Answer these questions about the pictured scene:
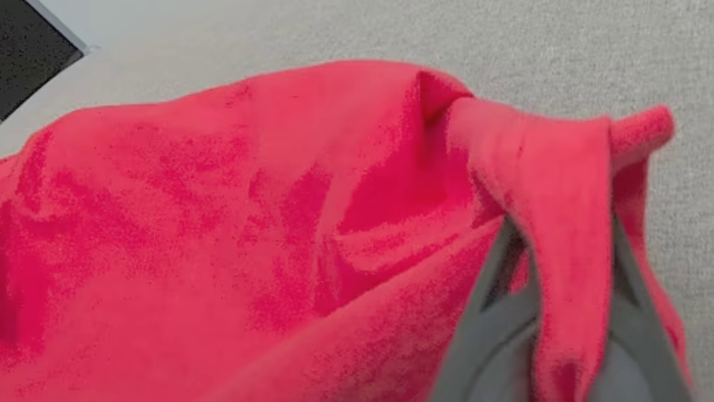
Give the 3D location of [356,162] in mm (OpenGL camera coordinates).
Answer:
(0, 11, -209)

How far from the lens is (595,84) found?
0.255 m

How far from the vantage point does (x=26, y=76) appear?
6.095ft

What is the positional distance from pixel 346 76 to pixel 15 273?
0.202 m

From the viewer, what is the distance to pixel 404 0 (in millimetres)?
403

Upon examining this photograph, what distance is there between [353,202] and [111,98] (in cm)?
39.1

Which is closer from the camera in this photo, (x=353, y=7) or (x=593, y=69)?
(x=593, y=69)

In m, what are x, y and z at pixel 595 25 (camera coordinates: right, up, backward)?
(0.102, 0.075, -0.280)

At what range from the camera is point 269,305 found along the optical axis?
259mm

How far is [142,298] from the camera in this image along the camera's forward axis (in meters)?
0.305

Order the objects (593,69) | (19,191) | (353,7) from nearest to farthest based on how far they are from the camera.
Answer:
(593,69) < (19,191) < (353,7)

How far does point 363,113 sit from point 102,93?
40.0 centimetres

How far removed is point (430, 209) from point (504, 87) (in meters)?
0.107

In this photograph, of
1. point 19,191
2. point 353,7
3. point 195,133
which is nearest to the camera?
point 195,133

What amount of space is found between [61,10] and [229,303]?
982 millimetres

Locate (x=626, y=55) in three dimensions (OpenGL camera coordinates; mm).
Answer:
(107, 57, -256)

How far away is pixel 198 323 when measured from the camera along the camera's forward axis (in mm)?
277

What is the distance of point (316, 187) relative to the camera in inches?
9.56

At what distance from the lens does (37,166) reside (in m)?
0.374

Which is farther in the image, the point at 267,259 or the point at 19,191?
the point at 19,191

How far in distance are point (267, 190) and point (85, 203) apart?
12.0 centimetres

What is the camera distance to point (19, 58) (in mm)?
1854
